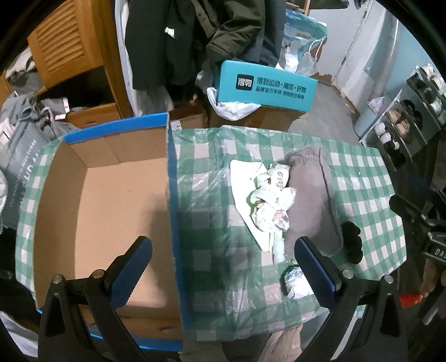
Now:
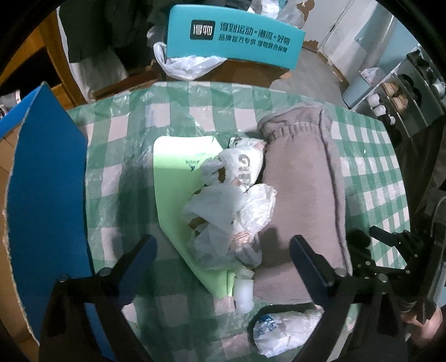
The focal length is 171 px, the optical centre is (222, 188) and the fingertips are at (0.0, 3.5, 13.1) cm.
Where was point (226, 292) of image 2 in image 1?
[269, 247]
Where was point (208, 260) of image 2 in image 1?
[262, 223]
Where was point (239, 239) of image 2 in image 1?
[278, 214]
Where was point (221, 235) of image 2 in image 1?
[271, 208]
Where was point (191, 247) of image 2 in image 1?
[254, 216]
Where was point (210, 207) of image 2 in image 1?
[265, 194]
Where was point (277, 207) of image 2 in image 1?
[296, 198]
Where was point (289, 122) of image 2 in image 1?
[302, 156]
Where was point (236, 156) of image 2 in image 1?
[276, 172]
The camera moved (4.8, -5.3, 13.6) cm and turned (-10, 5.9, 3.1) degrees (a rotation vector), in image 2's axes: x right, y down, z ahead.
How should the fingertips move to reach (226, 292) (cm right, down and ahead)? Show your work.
Same point in image 1: (269, 247)
Lens distortion: too large to triangulate
Depth by eye ~ 14.5 cm
Right of the camera ~ 0.5 cm
Down from the camera ~ 10.2 cm
From the fingertips = (right, down, depth) - fingertips = (0.5, 10.2, 14.5) - (0.0, 3.5, 13.1) = (0.5, 6.7, 1.4) cm
Between the fingers? no
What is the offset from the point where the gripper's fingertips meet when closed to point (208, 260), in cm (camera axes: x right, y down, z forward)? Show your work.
Same point in image 1: (262, 223)
Lens distortion: small
Without the rotation = (262, 223) rotated by (10, -5.9, -3.1) degrees = (244, 191)
Disparity in y = 191 - 260 = -69 px
Pixels from centre = 191 - 188 = 3 px
Depth = (focal length * move down - pixels from centre * move ahead) / disparity = (171 * (-5.3) - 3 * 13.6) / (-69) = (-906.3 - 40.8) / (-69) = -947.1 / (-69) = 13.7 cm
Right of the camera ~ -1.2 cm
Down from the camera ~ 6.2 cm
From the fingertips = (right, down, depth) - fingertips = (-1.2, 6.2, 13.7) - (0.0, 3.5, 13.1) = (-1.2, 2.7, 0.6) cm
Between the fingers? no
